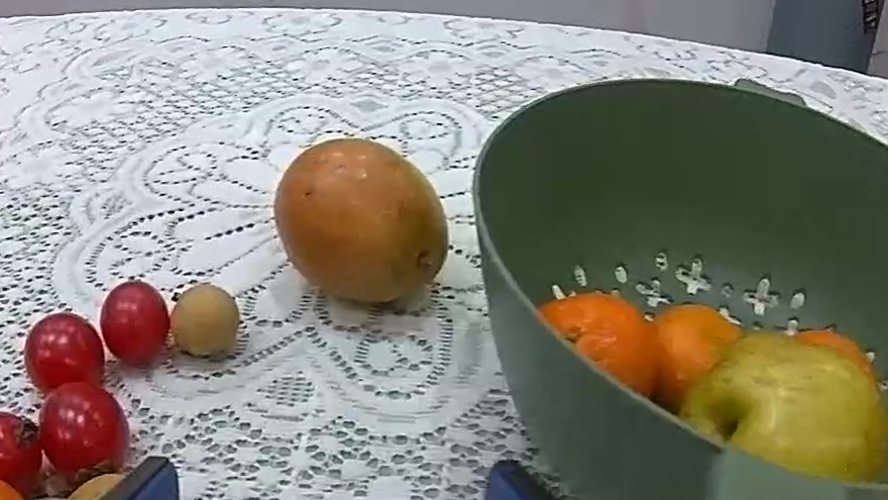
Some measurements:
If the green colander and the brownish fruit located at (x=357, y=213) swapped places, which one would move rightward in the picture, the green colander or the brownish fruit located at (x=357, y=213)?
The brownish fruit.

In which direction, left or right, would the green colander travel across the frame if it were brought toward the middle?
Left.

